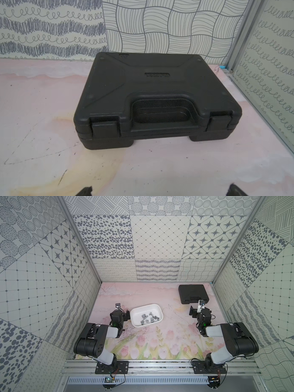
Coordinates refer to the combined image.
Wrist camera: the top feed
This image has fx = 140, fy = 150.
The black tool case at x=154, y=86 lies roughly 6 inches from the fingertips.
